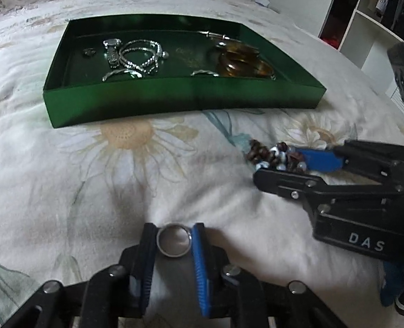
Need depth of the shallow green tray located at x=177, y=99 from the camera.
7in
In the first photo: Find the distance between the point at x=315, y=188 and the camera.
5in
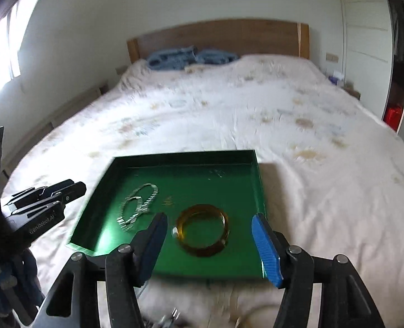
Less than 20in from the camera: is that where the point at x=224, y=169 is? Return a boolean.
True
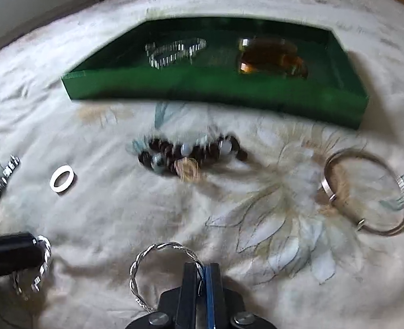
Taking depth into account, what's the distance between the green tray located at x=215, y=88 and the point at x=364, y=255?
6in
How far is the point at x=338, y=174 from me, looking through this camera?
6in
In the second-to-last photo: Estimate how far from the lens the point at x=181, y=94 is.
30in
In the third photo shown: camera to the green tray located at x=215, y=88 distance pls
8in
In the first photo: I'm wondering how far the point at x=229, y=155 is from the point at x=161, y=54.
6in
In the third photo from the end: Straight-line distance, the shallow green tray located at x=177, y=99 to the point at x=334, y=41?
75in
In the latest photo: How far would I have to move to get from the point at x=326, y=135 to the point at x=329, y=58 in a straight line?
7in
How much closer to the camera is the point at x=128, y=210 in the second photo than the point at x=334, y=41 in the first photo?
42in
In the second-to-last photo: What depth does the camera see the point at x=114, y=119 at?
26in
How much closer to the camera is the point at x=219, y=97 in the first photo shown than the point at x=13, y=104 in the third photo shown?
5in
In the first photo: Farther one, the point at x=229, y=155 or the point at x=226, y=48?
The point at x=226, y=48
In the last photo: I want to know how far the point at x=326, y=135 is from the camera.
7in
